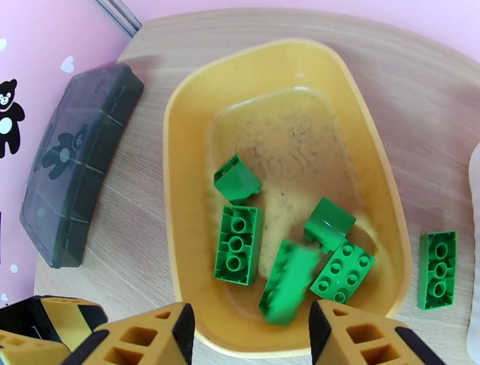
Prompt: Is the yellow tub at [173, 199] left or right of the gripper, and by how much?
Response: 2.3 inches to the left

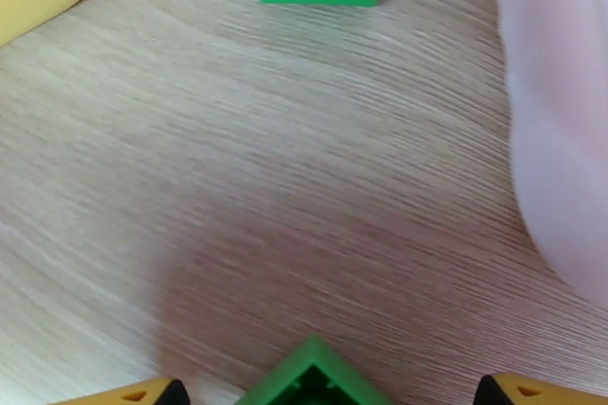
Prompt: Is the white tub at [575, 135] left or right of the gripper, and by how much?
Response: 1.6 inches to the right

